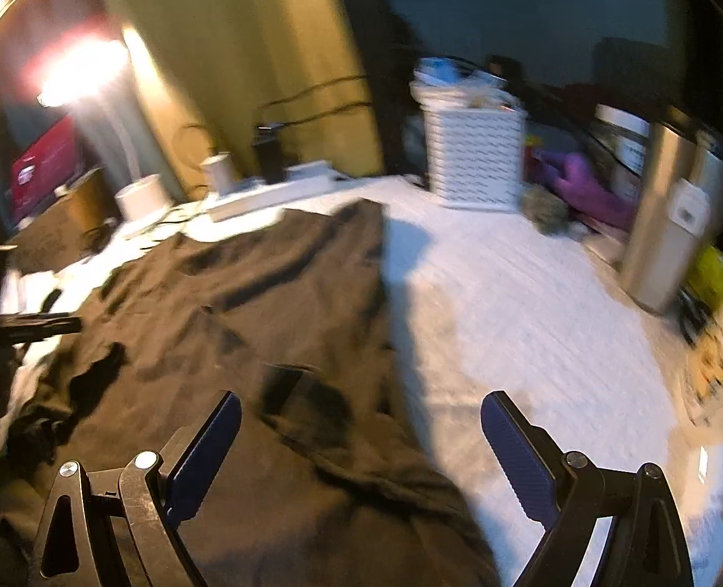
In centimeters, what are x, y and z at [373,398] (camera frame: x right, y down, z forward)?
(0.7, 5.8, 16.5)

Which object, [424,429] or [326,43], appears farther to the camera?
[326,43]

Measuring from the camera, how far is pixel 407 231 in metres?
0.30

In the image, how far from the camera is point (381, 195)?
1.217 ft

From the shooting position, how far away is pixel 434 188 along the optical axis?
12.65 inches

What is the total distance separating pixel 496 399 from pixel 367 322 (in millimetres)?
120

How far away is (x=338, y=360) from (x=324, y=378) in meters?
0.01

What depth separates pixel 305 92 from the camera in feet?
1.09

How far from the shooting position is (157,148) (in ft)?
1.31

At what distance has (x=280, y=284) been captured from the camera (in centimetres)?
26.0

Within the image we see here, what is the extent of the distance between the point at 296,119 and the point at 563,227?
348mm

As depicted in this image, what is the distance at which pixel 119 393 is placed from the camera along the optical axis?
199 millimetres

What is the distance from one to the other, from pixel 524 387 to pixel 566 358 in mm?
41

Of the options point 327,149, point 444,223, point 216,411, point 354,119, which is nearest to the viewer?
point 216,411

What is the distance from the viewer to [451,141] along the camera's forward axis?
0.27 m

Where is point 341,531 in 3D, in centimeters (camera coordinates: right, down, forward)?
(-1.0, 11.6, 11.9)

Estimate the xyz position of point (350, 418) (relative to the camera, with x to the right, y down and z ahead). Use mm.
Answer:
(-6, 68, 160)

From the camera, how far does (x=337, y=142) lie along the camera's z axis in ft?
1.27

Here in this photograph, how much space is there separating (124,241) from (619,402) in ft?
2.19

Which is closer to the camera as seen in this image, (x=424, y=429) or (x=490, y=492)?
(x=490, y=492)

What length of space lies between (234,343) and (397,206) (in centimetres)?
23.1

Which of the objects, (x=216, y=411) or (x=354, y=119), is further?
(x=354, y=119)

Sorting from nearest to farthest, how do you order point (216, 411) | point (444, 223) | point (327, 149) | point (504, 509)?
point (216, 411) → point (504, 509) → point (444, 223) → point (327, 149)
